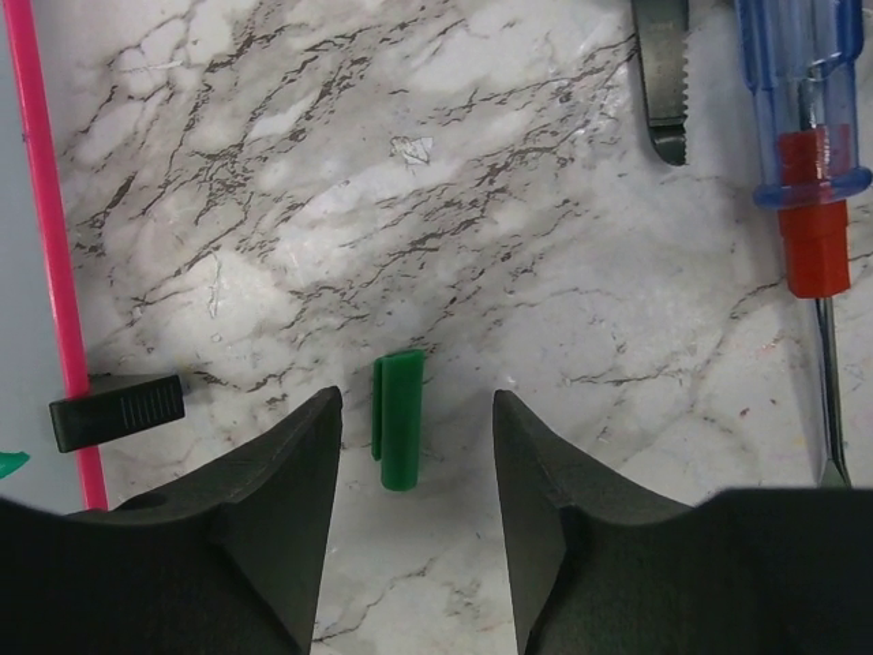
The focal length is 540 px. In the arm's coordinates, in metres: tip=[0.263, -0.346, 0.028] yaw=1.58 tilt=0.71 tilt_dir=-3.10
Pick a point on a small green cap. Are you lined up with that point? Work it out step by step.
Small green cap: at (400, 419)
Where the gripper would land, going straight down: (417, 399)
Offset right in the image ≈ -0.005 m
Offset up in the image ≈ -0.006 m
Image right, in the arm's axes = (cos(yaw), sin(yaw)) = (cos(1.58), sin(1.58)) = (-0.009, 1.000)
Image up, in the arm's axes = (-sin(yaw), cos(yaw)) = (-1.000, -0.009)
Move = offset right * image right + offset up * image up = -0.005 * (-0.009, 1.000) + (-0.006) * (-1.000, -0.009) = (0.006, -0.005) m
New position = tip + move = (0.263, -0.346) + (0.006, -0.005) = (0.269, -0.351) m
Length of the move = sqrt(0.006^2 + (-0.005)^2) = 0.008 m
Lined up (within 0.02 m)? 0.008 < 0.02, so yes
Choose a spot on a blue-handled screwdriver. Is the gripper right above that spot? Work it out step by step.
Blue-handled screwdriver: at (805, 124)
Where the gripper would land, going straight down: (417, 399)
Offset right in the image ≈ 0.090 m
Offset up in the image ≈ 0.070 m
Image right, in the arm's axes = (cos(yaw), sin(yaw)) = (cos(1.58), sin(1.58)) = (-0.009, 1.000)
Image up, in the arm's axes = (-sin(yaw), cos(yaw)) = (-1.000, -0.009)
Move = offset right * image right + offset up * image up = 0.090 * (-0.009, 1.000) + 0.070 * (-1.000, -0.009) = (-0.071, 0.089) m
New position = tip + move = (0.263, -0.346) + (-0.071, 0.089) = (0.192, -0.257) m
Length of the move = sqrt((-0.071)^2 + 0.089^2) = 0.114 m
Lined up (within 0.02 m)? 0.114 >= 0.02, so no
